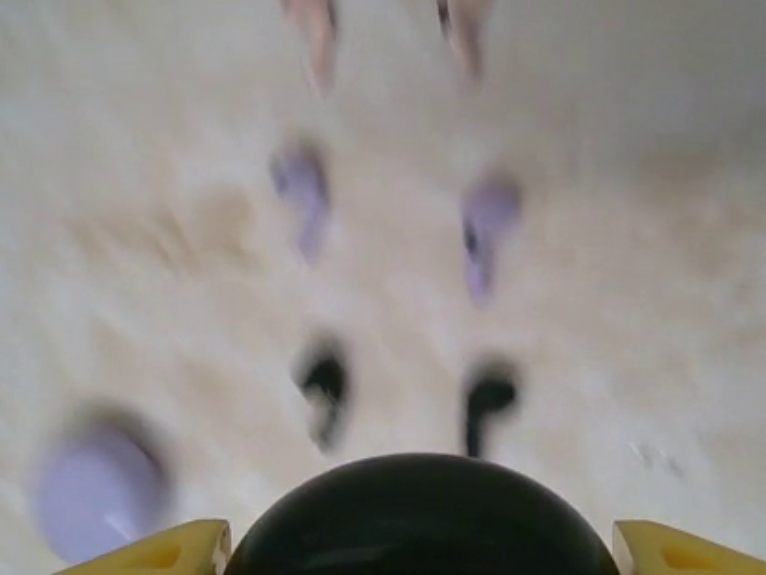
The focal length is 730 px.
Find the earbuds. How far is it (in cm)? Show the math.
Location: (304, 189)
Edges: (289, 149), (323, 239)
Span in the image = √((323 − 289)² + (239 − 149)²) = 96 px
Real span ≈ 3.1 cm
Distance = focal length × real span / span in the image = 730 × 3.1 / 96 = 23.6 cm
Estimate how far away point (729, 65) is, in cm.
19.5
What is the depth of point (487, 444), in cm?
22.3
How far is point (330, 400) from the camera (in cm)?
23.5
